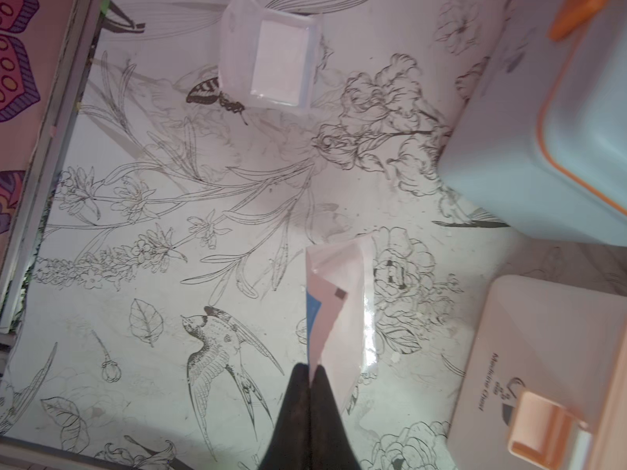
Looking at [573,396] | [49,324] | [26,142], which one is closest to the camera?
[573,396]

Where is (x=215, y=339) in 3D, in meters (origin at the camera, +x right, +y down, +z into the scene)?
(-0.105, 0.104, 0.281)

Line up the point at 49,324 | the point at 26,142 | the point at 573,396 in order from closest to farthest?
the point at 573,396
the point at 49,324
the point at 26,142

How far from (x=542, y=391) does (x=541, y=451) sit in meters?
0.038

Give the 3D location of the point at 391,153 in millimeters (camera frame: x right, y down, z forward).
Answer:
(86, -85, 292)

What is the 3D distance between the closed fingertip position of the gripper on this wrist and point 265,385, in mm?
224

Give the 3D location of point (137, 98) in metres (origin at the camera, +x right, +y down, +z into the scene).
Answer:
(-0.181, -0.131, 0.265)

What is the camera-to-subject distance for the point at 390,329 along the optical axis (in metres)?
0.298

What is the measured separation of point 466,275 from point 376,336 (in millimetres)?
122

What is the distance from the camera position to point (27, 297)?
26.3cm

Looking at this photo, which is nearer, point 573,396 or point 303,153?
point 573,396

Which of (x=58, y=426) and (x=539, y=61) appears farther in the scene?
(x=58, y=426)

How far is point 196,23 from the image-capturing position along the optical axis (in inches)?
10.54

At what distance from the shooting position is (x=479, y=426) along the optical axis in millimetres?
267

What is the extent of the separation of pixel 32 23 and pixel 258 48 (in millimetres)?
229

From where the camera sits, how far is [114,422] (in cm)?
27.5

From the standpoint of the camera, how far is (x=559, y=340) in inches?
8.05

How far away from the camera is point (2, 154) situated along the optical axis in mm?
267

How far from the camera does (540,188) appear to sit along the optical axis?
0.197 metres

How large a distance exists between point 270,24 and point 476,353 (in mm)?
400

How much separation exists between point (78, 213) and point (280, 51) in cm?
26.0

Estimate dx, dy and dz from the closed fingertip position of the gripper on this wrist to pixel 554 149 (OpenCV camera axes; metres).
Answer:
(0.148, -0.098, 0.065)

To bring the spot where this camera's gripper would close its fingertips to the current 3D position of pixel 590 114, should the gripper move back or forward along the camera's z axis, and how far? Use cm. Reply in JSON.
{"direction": "forward", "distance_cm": 4.8}

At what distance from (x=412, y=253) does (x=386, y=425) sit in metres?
0.184

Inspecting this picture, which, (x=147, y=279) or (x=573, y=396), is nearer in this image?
(x=573, y=396)

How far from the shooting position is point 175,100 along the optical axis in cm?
26.9

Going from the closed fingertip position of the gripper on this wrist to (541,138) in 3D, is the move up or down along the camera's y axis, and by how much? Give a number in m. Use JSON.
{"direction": "up", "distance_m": 0.106}
